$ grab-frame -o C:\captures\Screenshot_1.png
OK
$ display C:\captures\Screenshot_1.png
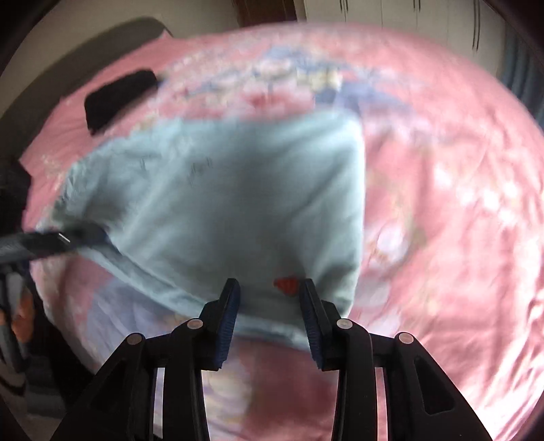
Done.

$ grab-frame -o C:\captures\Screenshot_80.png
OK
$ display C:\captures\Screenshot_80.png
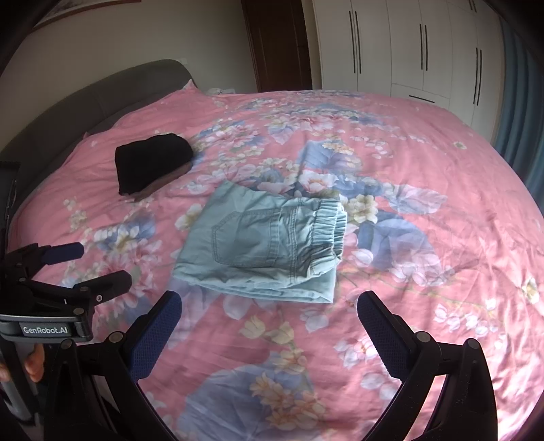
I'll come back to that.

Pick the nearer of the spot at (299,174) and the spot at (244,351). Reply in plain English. The spot at (244,351).
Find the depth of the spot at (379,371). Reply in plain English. About 0.181 meters from the camera.
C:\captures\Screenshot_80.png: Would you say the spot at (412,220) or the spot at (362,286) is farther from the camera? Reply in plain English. The spot at (412,220) sits farther back.
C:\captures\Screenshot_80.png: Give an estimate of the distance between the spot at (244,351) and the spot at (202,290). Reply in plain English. Around 0.114 meters, point to point.
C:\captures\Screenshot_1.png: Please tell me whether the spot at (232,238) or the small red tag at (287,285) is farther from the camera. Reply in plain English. The spot at (232,238) is deeper.
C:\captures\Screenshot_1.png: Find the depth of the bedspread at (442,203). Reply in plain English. About 0.124 meters from the camera.
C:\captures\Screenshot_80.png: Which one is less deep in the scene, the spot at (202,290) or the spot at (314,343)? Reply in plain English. Pretty sure it's the spot at (314,343).
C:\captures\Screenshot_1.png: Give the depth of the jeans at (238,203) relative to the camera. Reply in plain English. Roughly 0.140 meters.
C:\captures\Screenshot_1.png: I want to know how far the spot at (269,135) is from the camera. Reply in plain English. 0.152 meters.
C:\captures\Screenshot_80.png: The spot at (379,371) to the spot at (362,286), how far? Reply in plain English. ~0.119 meters
